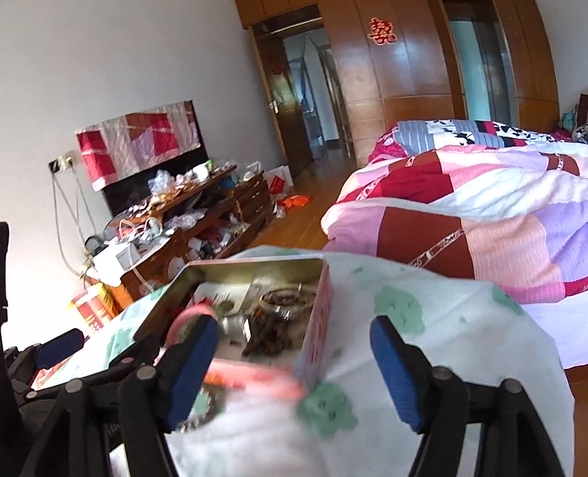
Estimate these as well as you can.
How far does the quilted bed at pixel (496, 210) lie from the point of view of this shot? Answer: Looks like 17.7 inches.
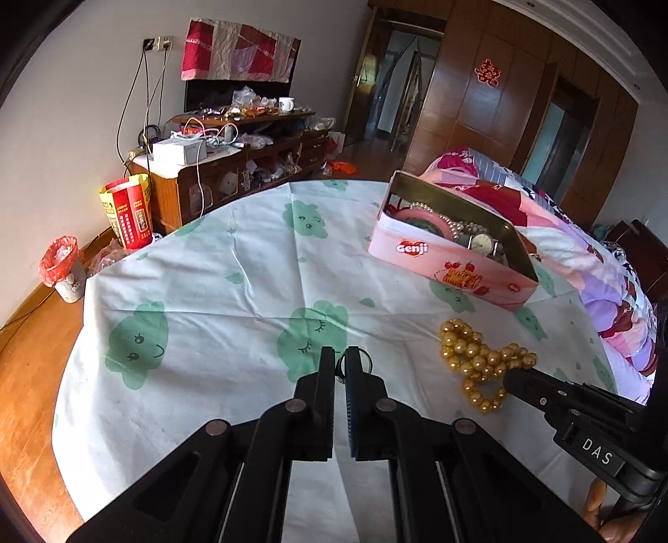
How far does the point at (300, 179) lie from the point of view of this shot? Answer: Looks like 70.8 inches.
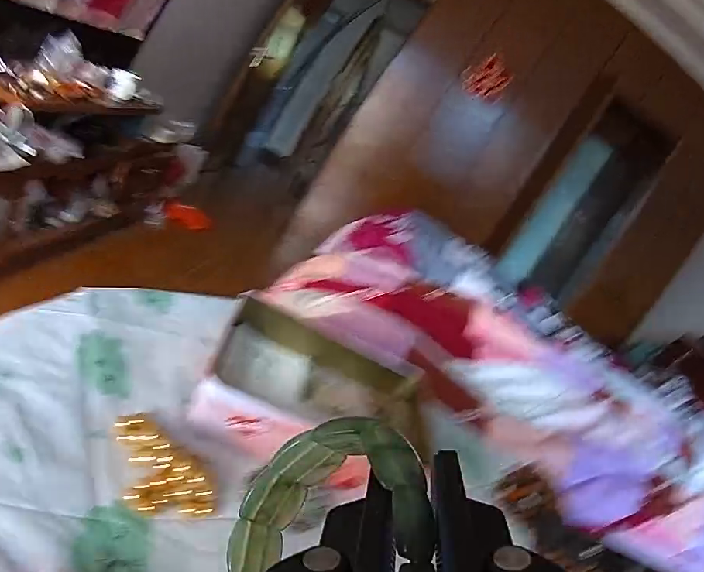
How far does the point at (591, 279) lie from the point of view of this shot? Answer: Looks like 122.8 inches.
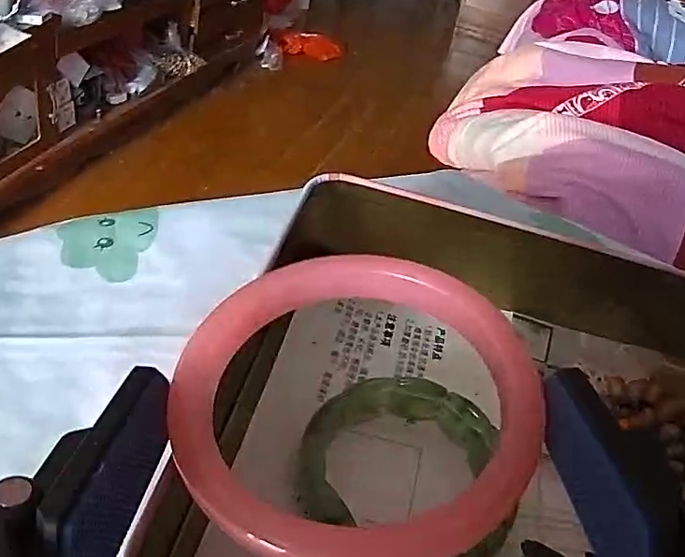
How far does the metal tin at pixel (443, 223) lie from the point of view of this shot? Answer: Looks like 7.8 inches.
